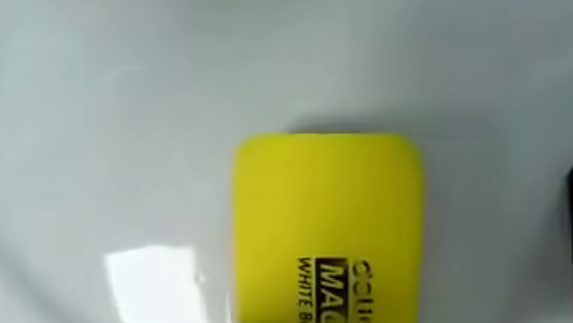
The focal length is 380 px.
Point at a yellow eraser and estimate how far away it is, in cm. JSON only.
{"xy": [327, 204], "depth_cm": 9.1}
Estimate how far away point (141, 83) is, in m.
0.122
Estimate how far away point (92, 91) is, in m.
0.121
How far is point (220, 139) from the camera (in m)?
0.123
